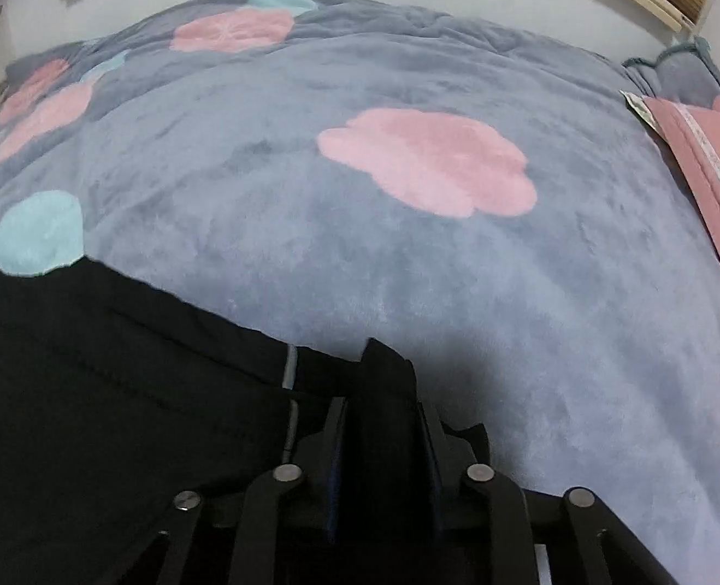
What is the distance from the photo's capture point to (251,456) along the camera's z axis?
0.104m

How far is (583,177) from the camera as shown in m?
0.232

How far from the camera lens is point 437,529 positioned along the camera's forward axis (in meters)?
0.057

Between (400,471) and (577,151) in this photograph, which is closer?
(400,471)

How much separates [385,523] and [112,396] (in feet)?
0.405

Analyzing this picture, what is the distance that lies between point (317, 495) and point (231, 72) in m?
0.388

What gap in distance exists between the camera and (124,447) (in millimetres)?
101

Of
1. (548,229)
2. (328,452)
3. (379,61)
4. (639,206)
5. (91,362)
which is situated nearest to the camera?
(328,452)

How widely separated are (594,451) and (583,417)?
1.9 centimetres

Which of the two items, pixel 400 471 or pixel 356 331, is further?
pixel 356 331

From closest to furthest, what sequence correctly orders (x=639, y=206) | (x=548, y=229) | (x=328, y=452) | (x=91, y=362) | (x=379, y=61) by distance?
(x=328, y=452), (x=91, y=362), (x=548, y=229), (x=639, y=206), (x=379, y=61)

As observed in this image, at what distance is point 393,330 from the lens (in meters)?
0.148

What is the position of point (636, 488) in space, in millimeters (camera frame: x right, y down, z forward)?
(144, 98, 107)

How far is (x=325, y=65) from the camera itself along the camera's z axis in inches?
11.82

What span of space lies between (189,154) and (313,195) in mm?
110

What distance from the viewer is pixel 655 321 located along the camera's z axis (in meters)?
0.165

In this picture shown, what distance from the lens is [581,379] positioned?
5.61 inches

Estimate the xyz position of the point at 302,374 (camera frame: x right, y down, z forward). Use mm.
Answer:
(-22, 31, 125)

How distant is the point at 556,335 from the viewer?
155 mm

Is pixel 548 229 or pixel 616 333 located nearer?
pixel 616 333

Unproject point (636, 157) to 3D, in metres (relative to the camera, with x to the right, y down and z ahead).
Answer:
(0.323, -0.173, 0.275)

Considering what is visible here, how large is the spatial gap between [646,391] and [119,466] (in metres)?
0.272

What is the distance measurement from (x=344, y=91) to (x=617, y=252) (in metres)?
0.262
